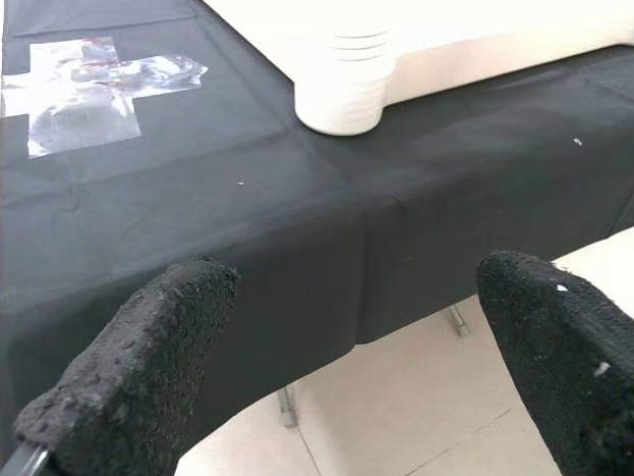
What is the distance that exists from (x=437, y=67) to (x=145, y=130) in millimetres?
222

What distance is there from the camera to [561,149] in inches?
11.97

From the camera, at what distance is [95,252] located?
21.8 centimetres

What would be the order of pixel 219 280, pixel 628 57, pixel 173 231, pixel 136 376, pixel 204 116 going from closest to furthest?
pixel 136 376 → pixel 219 280 → pixel 173 231 → pixel 204 116 → pixel 628 57

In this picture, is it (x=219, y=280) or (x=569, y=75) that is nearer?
(x=219, y=280)

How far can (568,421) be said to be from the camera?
6.8 cm

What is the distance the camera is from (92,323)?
203 mm

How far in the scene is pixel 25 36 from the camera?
15.47 inches

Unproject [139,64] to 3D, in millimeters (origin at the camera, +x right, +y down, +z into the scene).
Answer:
(-154, -150, 361)

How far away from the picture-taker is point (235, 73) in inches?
13.95

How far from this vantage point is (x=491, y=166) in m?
0.28

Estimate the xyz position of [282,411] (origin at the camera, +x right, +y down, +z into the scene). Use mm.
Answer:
(-68, 344, 823)

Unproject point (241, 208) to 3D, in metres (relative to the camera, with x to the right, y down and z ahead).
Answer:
(-0.043, -0.017, 0.243)

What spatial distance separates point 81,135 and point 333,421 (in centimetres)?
72.4

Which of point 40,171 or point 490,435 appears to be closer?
point 40,171

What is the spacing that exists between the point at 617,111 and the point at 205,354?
0.39 m

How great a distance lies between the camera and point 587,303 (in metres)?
0.07

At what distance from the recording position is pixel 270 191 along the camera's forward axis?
254 mm

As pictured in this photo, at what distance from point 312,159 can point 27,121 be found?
20.6cm

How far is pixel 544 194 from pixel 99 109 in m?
0.34

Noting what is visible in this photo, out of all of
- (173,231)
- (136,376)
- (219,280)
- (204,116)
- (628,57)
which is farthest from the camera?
(628,57)

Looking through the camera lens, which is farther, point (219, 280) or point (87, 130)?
point (87, 130)

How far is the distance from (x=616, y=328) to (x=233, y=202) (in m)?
0.21
